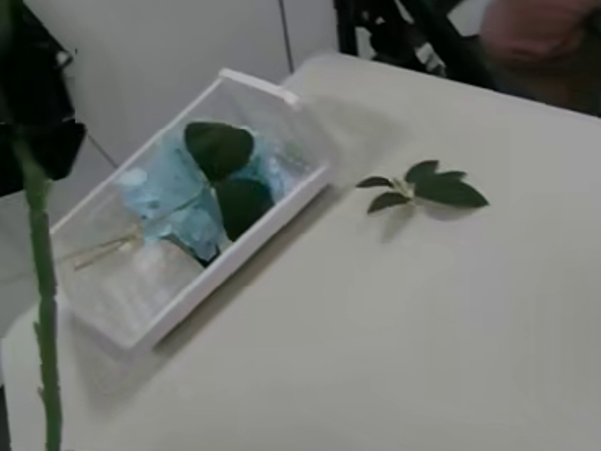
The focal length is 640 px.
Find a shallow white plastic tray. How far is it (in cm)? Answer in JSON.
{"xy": [138, 294], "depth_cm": 86.7}
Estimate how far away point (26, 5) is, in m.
1.974
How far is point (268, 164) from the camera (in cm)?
82.9
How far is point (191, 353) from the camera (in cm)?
73.3
